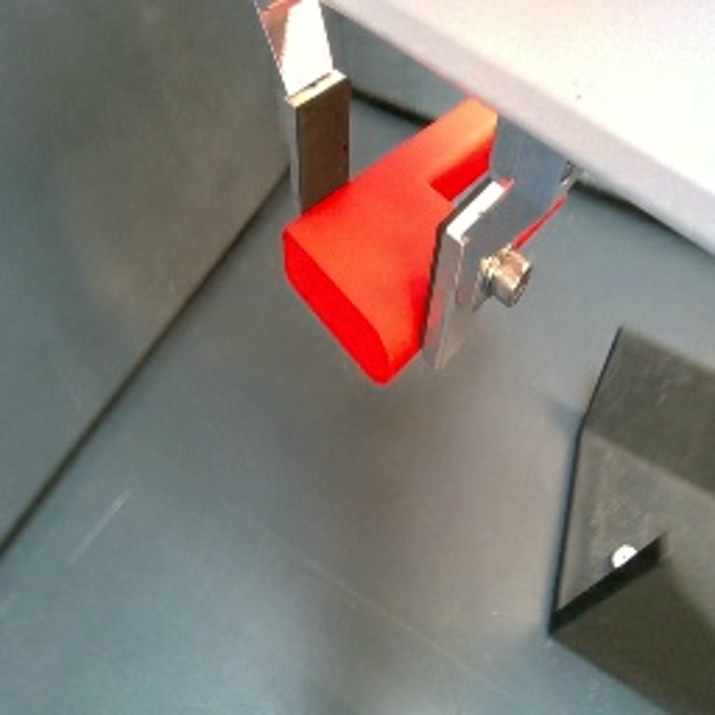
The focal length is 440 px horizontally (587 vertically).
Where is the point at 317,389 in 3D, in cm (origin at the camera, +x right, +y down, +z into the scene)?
(-1.6, 1.1, 22.3)

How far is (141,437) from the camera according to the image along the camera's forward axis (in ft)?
0.679

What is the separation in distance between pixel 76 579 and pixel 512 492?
19.0 cm

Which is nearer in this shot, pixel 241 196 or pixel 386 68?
pixel 241 196

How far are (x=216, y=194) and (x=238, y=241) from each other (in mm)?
26

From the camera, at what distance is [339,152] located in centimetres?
15.9

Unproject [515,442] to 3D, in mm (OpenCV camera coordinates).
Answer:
(82, 30, 215)

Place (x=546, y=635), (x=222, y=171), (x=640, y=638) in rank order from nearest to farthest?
(x=640, y=638) < (x=546, y=635) < (x=222, y=171)

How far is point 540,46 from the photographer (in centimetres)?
6.5

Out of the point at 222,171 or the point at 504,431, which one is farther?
the point at 222,171

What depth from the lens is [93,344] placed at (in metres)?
0.203

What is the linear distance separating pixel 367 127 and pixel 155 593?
26.8cm

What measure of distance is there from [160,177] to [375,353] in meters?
0.155

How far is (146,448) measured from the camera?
0.670 feet

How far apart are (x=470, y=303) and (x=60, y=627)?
0.586ft

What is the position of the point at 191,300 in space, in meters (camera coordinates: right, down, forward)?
(-0.089, -0.026, 0.245)

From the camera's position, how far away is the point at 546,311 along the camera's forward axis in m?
0.254

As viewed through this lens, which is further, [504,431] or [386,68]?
[386,68]

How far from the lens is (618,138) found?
0.059 m

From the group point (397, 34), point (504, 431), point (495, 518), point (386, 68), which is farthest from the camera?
point (386, 68)

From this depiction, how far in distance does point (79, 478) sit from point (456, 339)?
17.2 cm

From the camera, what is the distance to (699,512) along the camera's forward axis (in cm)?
19.5

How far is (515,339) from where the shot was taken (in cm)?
24.4
